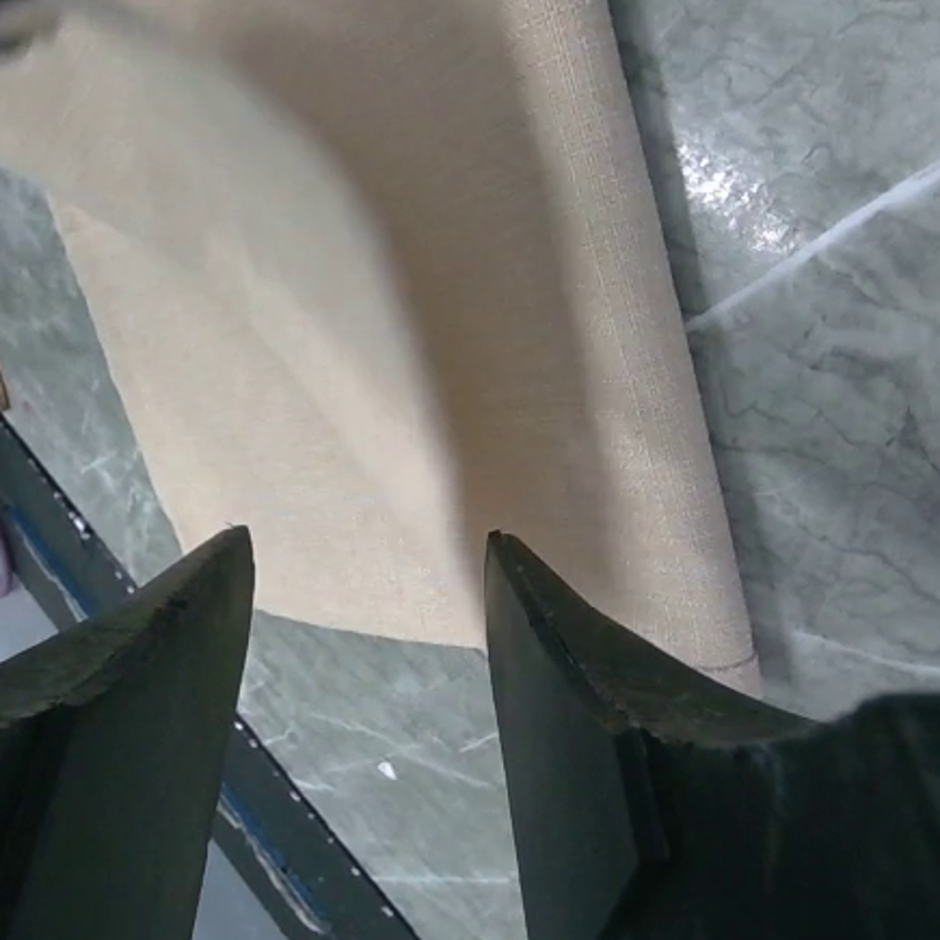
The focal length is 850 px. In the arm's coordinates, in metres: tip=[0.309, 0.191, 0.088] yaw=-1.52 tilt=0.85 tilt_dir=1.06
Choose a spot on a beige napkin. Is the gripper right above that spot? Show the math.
Beige napkin: pixel (390, 348)
Spot straight below the gripper: (589, 426)
Gap right in the image: about -0.059 m
Gap up in the image: about 0.006 m
Image right, in the arm's axes = (cos(yaw), sin(yaw)) = (cos(-1.52), sin(-1.52)) = (0.051, -0.999)
Image up, in the arm's axes = (-sin(yaw), cos(yaw)) = (0.999, 0.051)
Move = gap right * image right + gap up * image up = -0.059 * (0.051, -0.999) + 0.006 * (0.999, 0.051) = (0.003, 0.059) m
New position = tip + move = (0.309, 0.191) + (0.003, 0.059) = (0.312, 0.250) m
Distance to move = sqrt(0.003^2 + 0.059^2) = 0.059 m
Lined up (within 0.02 m)? 0.059 >= 0.02, so no
